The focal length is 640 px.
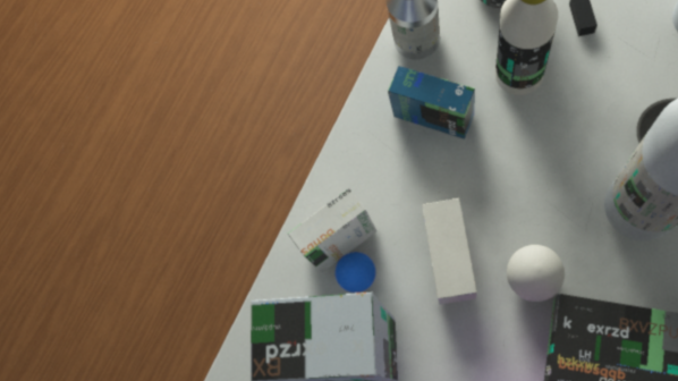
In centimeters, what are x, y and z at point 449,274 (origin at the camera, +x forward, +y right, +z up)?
(62.4, 11.0, -8.4)

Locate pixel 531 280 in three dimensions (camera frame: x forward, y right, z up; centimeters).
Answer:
(59.5, 18.5, -8.6)

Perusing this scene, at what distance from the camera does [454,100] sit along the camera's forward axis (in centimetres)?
65.5

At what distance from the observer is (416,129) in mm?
723

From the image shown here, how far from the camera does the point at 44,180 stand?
1827 mm

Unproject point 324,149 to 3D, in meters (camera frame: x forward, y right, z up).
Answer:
(0.737, -0.015, 0.047)

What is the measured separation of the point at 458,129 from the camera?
690 mm

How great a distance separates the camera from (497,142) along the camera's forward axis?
0.70 metres

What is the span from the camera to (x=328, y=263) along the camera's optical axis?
0.68 m

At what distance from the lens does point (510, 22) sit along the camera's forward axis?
1.978 feet

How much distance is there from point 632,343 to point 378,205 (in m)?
0.29

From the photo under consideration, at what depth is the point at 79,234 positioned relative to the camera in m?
1.75

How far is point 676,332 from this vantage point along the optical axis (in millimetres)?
570
